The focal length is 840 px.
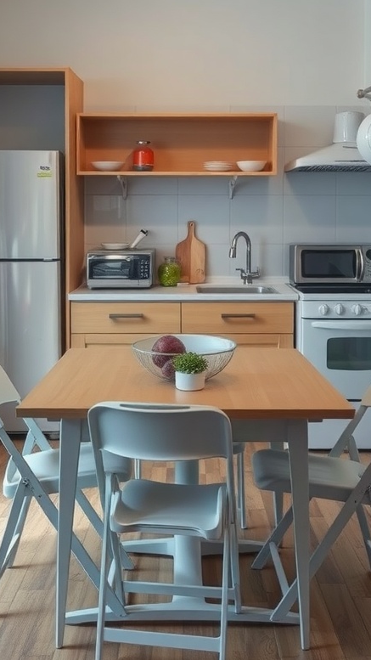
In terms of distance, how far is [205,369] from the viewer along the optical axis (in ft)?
8.45

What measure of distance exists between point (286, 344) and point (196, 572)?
2.03 meters

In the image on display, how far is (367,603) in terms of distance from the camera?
2.76m

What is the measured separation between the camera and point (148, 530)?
7.63 feet

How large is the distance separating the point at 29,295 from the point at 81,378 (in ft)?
6.68

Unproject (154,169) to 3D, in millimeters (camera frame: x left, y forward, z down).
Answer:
(185, 5064, -971)

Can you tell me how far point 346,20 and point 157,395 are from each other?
341cm

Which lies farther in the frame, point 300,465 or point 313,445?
point 313,445

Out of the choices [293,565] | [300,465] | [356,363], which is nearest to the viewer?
[300,465]

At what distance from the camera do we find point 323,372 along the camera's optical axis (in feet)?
14.9

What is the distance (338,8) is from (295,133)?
79 cm

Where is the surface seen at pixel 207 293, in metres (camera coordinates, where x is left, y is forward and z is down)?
(-0.12, 4.74, -0.21)

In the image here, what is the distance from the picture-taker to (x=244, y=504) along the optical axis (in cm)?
348

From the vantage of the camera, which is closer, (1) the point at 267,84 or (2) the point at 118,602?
(2) the point at 118,602

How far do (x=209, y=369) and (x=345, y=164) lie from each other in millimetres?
2345

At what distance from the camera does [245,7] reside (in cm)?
504

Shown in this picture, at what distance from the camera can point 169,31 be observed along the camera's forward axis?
16.5 ft

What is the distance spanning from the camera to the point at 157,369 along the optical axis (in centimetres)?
269

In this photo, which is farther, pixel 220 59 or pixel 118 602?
pixel 220 59

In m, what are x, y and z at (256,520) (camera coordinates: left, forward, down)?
(-0.30, 3.54, 0.80)

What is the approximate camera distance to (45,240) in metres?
4.66

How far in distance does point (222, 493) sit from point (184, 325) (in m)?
2.22

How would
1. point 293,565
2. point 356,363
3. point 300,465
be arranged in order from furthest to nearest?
1. point 356,363
2. point 293,565
3. point 300,465
